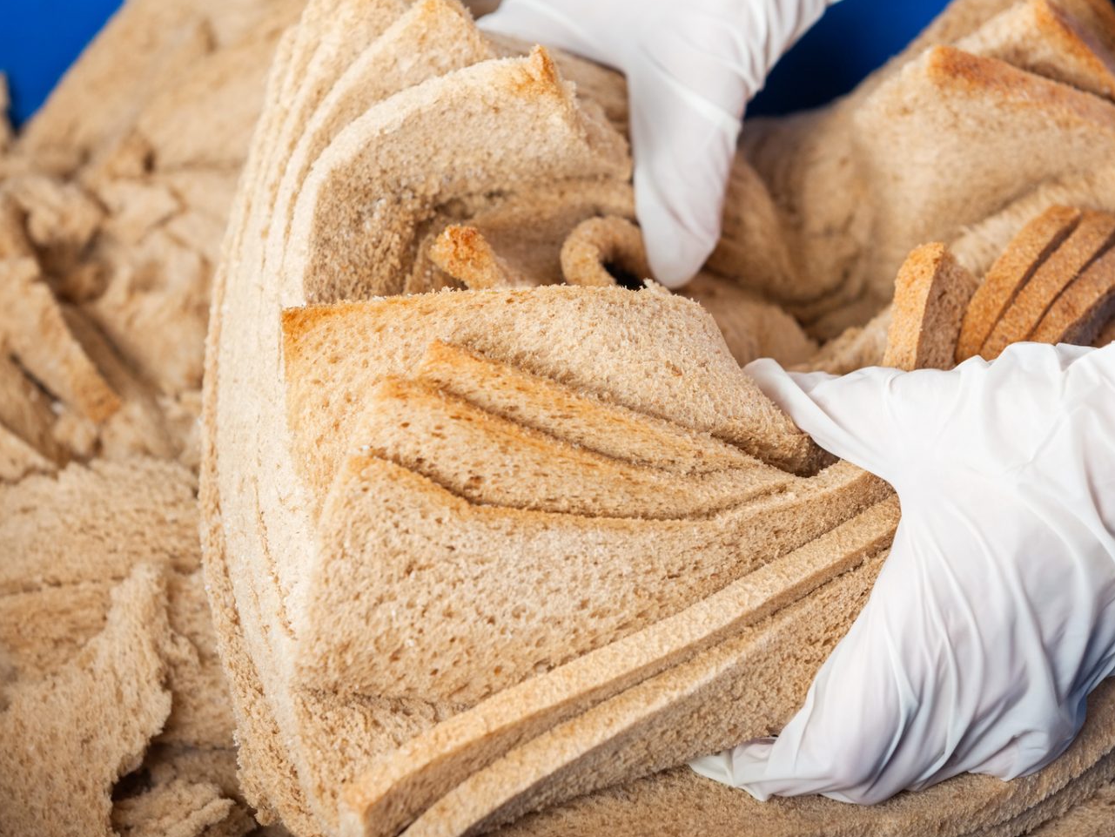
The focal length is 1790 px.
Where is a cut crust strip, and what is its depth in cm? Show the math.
Location: (590, 683)
Edge pixels: (345, 813), (893, 516)
Span in pixels = sqrt((893 - 345)**2 + (813 - 516)**2) = 623 px
Real span ~ 16.2 cm
Depth = focal length * real span / span in pixels = 1790 * 16.2 / 623 = 46.5 cm
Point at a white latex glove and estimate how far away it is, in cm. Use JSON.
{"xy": [1024, 543], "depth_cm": 48.5}
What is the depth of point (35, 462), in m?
0.625
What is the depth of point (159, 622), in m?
0.556
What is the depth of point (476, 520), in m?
0.461
